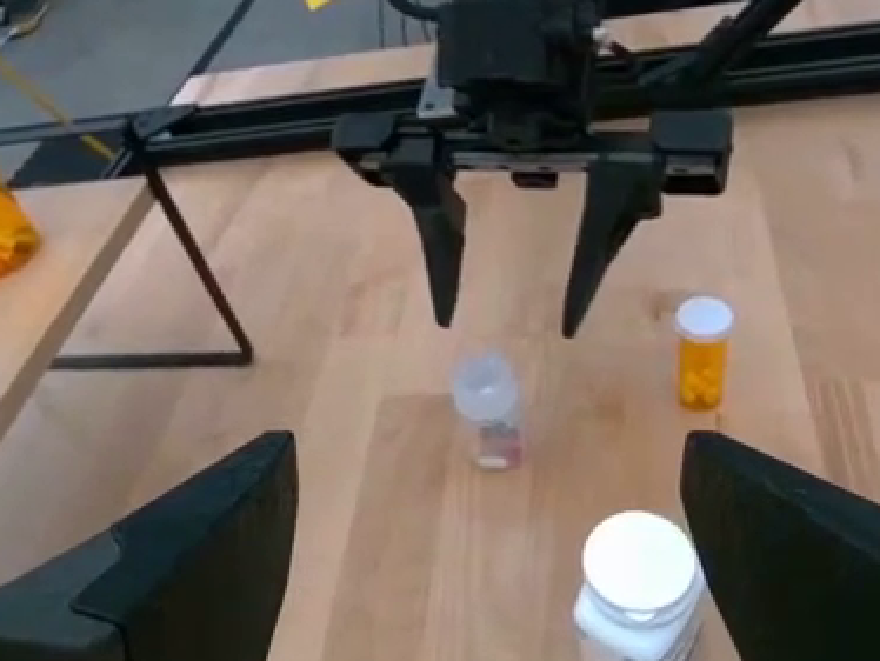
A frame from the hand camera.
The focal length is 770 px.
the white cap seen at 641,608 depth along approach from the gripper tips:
115 millimetres
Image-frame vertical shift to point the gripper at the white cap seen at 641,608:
down
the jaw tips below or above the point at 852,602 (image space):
above
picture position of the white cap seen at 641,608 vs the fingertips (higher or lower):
lower
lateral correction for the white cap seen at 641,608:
right
